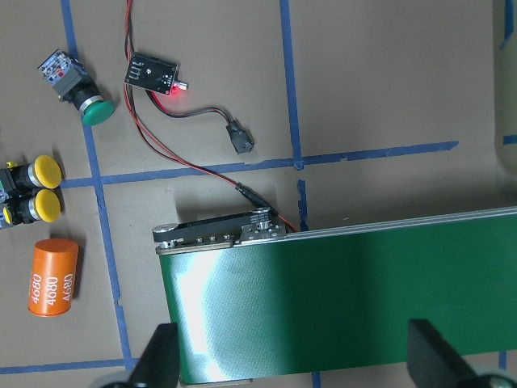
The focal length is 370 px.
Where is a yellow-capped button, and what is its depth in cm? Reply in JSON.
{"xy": [47, 171], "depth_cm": 42.2}
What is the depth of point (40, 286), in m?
0.426
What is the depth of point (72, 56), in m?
0.409
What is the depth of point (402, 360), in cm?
39.7
